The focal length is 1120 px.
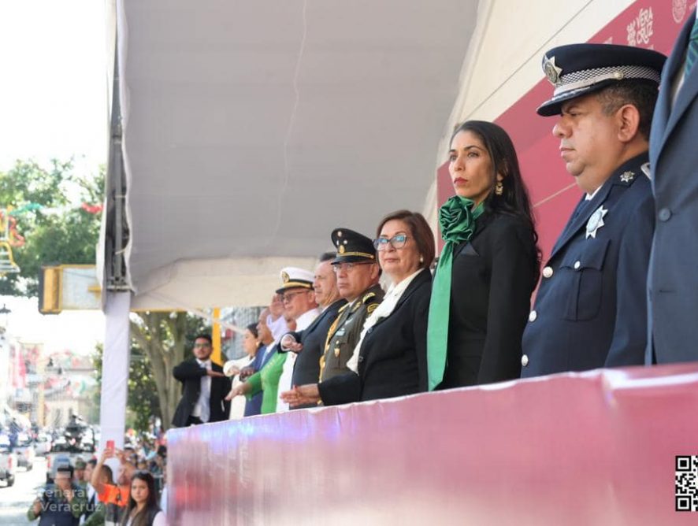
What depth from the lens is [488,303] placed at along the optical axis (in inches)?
109

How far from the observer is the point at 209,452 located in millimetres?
4227

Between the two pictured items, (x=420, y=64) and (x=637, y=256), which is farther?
(x=420, y=64)

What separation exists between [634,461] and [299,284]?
496 cm

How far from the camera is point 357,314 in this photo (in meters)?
3.97

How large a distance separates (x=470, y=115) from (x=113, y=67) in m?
2.46

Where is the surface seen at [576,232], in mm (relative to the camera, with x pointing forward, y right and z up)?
(2240, 453, 60)

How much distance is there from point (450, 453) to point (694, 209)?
57cm

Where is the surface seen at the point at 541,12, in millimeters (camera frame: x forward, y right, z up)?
(5660, 970, 1263)

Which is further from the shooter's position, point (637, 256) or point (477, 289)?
point (477, 289)

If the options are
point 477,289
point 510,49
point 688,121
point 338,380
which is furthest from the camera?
point 510,49

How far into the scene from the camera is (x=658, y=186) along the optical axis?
1747 millimetres

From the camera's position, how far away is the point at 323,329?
15.0 feet

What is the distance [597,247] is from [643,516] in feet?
4.31

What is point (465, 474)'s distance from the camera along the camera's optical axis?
1.31 m

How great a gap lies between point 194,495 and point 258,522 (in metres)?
1.95

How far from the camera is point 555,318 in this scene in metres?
2.20

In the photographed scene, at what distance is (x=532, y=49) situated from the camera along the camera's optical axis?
5727 millimetres

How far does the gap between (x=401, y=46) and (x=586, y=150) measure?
16.8ft

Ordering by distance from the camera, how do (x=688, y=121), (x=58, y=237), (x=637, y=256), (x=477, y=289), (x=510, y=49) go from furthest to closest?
(x=58, y=237)
(x=510, y=49)
(x=477, y=289)
(x=637, y=256)
(x=688, y=121)

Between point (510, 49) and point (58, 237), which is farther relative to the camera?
point (58, 237)

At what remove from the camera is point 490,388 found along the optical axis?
1.21 meters

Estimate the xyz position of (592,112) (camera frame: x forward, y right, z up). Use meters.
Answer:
(2.30, 0.50, 0.31)
